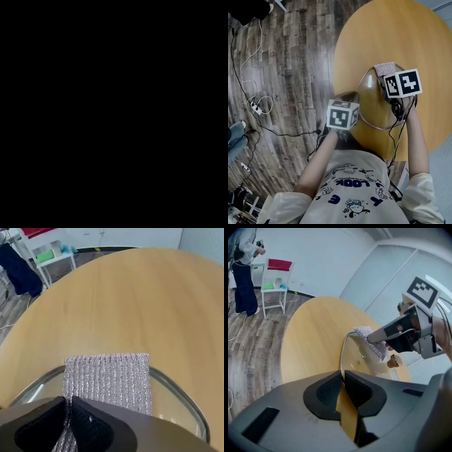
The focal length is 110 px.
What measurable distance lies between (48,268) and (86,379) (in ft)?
6.863

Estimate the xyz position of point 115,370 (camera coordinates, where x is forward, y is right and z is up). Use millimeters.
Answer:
(120, 5, -32)

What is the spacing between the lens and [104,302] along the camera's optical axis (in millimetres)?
210

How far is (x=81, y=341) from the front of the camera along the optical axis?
0.171 meters

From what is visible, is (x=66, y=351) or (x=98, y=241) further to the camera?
(x=98, y=241)

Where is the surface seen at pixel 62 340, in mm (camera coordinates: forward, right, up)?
(170, -78, 0)

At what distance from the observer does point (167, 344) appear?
178 mm

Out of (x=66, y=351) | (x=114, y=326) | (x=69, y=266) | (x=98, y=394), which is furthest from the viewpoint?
(x=69, y=266)

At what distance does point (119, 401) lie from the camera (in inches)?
4.36

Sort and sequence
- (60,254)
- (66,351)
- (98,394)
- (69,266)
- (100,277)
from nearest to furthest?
(98,394) → (66,351) → (100,277) → (60,254) → (69,266)

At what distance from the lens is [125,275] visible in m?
0.252

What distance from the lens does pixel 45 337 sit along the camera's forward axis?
0.559 feet

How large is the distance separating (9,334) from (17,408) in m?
0.192

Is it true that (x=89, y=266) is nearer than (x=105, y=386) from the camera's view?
No

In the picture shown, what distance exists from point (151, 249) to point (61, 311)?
1.155ft

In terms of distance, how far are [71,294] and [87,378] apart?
7.10 inches

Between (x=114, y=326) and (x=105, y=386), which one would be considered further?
(x=114, y=326)

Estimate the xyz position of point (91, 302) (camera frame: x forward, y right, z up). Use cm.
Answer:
(20.9, -3.5, 7.1)

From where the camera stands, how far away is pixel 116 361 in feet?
0.406

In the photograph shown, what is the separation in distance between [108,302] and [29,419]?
0.674ft

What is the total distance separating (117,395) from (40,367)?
0.390ft

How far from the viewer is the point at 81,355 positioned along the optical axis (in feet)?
0.529

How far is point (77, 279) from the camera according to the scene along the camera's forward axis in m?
0.244
